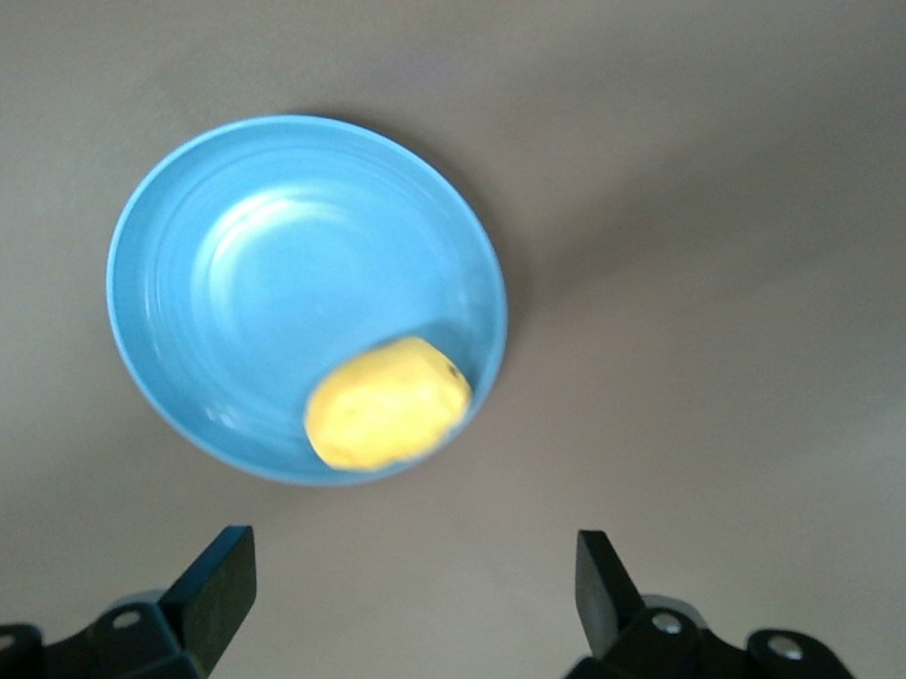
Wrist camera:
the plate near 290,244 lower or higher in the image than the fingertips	higher
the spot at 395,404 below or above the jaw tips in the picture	above
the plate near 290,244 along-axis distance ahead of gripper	0.136 metres
